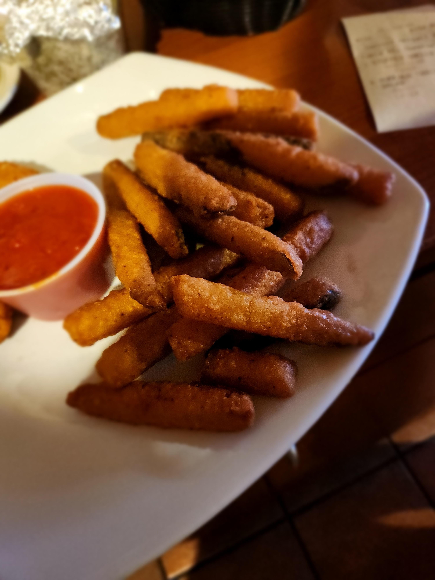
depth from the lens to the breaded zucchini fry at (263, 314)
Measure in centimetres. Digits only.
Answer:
28.4
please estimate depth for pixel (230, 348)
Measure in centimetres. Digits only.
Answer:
31.0
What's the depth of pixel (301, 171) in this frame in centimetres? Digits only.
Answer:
34.4
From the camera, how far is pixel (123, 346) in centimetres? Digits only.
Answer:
31.3
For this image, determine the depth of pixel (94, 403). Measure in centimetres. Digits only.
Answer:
32.0
